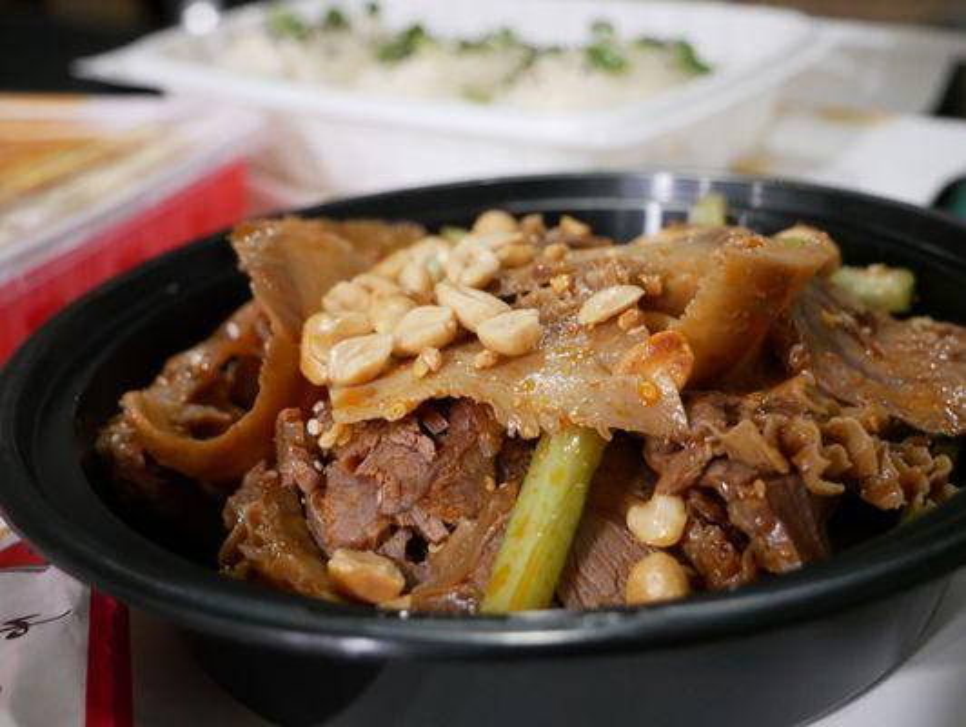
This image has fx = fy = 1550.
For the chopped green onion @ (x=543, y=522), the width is 1.0 centimeters.
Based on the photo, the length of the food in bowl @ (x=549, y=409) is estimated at 14.9 centimeters.
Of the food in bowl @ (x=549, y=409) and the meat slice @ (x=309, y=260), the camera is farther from the meat slice.
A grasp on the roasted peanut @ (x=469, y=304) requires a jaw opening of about 0.7 centimeters.
